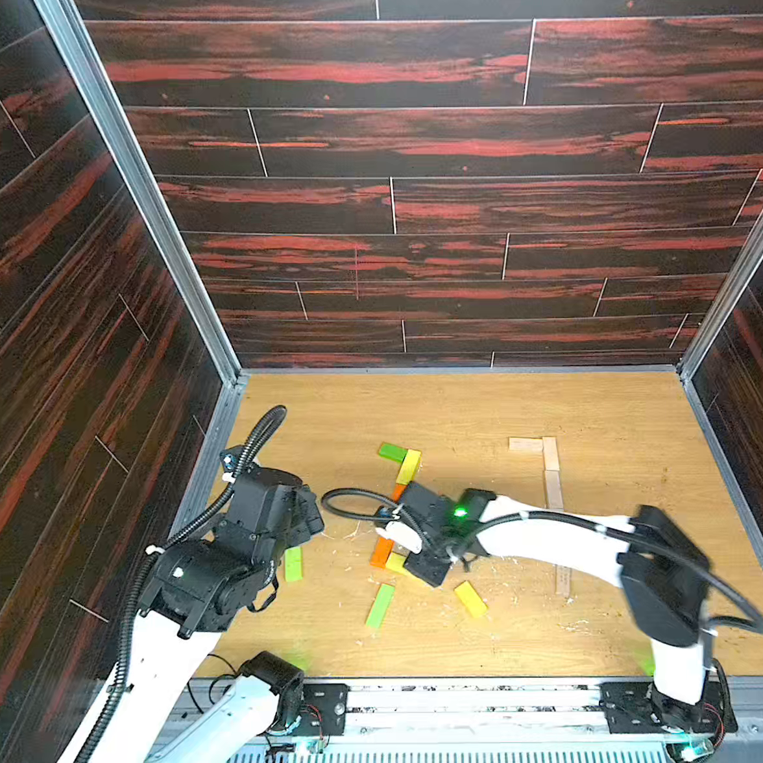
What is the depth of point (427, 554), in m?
0.718
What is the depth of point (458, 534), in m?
0.590
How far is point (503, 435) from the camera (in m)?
1.086
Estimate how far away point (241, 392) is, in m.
1.204
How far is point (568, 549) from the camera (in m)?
0.512
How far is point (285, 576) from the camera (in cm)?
87.4
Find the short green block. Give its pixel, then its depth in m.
(389, 451), 1.068 m
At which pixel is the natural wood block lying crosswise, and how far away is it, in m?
(516, 444), 1.063 m
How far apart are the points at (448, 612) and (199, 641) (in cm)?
51.0
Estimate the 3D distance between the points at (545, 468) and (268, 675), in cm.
63.9
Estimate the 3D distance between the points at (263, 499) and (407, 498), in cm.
22.6
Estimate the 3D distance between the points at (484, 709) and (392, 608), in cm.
22.1
